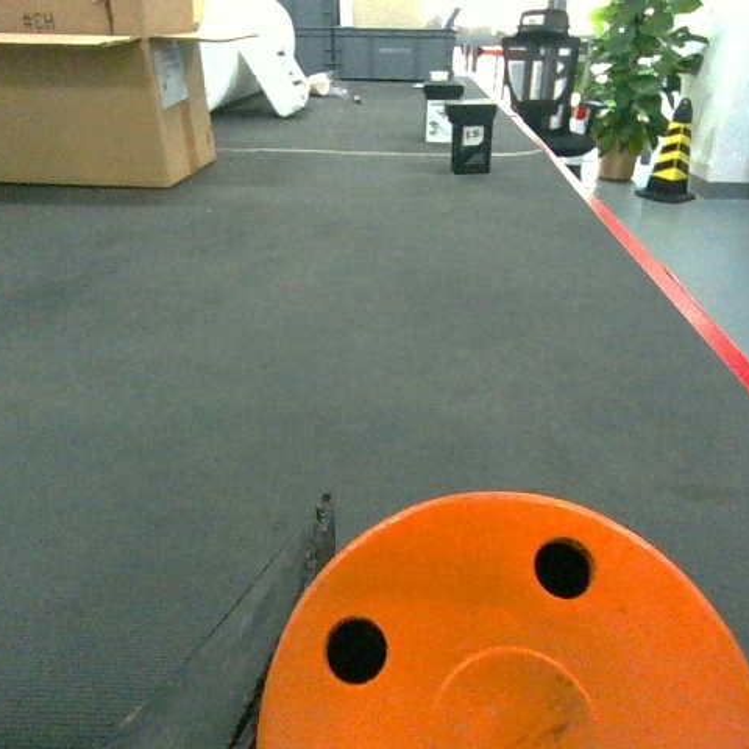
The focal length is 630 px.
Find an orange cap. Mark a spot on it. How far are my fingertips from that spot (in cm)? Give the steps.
Where the fingertips would meet: pixel (446, 531), depth: about 10.1 cm
Orange cap: pixel (511, 631), depth: about 7.0 cm
Forward = object depth - fingertip depth = 7.0 - 10.1 = -3.1 cm
Right of the fingertips: about 0.5 cm
Down from the fingertips: about 0.4 cm
Distance = sqrt(forward^2 + right^2 + down^2) = sqrt((-3.1)^2 + 0.5^2 + 0.4^2) = 3.2 cm
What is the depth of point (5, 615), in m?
0.35
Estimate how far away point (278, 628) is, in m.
0.07
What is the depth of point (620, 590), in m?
0.07
